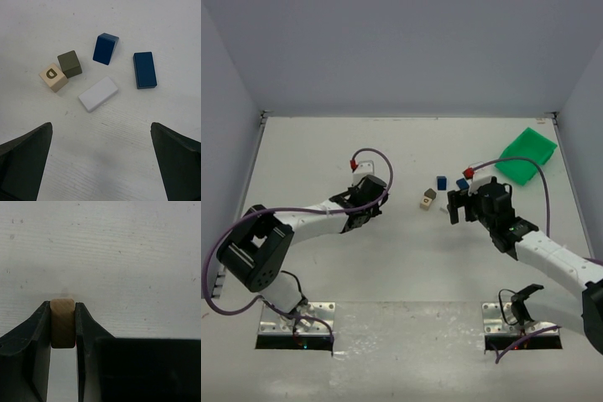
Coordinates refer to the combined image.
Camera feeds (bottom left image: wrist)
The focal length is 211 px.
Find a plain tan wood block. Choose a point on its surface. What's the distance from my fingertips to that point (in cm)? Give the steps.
Where the fingertips would meet: at (61, 317), depth ≈ 14.8 cm
Plain tan wood block: at (63, 323), depth ≈ 13.1 cm
Forward = object depth - fingertip depth = 13.1 - 14.8 = -1.7 cm
Right of the fingertips ≈ 0.2 cm
Down from the fingertips ≈ 0.1 cm
Distance = sqrt(forward^2 + right^2 + down^2) = sqrt((-1.7)^2 + 0.2^2 + 0.1^2) = 1.7 cm
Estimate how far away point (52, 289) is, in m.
0.195
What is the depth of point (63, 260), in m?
0.193
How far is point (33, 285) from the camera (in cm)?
19.4
